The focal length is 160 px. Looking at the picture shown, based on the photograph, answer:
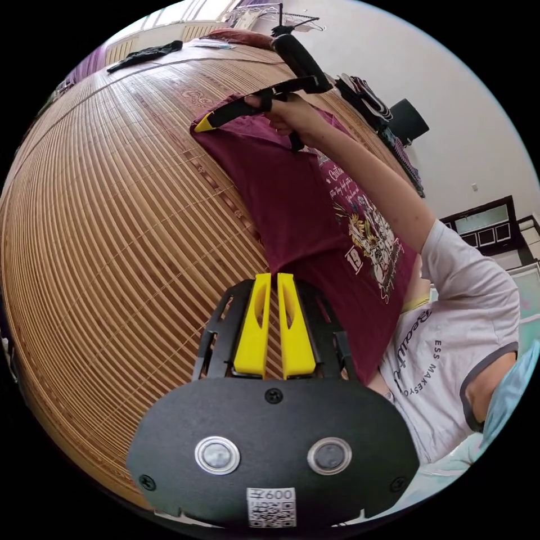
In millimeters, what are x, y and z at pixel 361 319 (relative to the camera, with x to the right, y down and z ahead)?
(237, 119, 373)

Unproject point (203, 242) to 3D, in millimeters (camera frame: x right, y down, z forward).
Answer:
(-108, -51, 233)

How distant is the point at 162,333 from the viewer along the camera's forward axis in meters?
0.187

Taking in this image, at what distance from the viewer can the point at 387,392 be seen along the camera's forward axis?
388 mm

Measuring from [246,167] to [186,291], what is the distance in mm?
258

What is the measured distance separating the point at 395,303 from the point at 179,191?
694 millimetres

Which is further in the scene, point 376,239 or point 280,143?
point 376,239

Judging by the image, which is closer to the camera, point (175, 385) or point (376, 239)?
point (175, 385)

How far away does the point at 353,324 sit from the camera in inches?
14.05

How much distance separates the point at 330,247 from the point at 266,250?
5.84 inches

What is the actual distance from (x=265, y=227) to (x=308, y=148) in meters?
0.310

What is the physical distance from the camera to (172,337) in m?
0.192

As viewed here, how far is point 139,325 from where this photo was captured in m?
0.172

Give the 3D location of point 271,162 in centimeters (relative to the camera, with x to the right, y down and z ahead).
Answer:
(-0.3, -24.8, 29.9)

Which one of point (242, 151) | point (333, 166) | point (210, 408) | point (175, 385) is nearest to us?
point (210, 408)

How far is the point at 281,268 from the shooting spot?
282 mm

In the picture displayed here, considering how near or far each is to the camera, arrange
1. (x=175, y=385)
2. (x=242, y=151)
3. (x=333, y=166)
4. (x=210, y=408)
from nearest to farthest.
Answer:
(x=210, y=408), (x=175, y=385), (x=242, y=151), (x=333, y=166)

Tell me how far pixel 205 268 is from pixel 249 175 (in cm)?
19.8

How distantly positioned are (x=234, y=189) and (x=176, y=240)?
143 millimetres

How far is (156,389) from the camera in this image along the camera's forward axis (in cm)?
16.6

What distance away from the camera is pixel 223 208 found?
0.255 metres

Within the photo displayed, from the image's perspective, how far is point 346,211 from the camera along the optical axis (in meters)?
0.382

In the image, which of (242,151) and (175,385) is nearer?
(175,385)
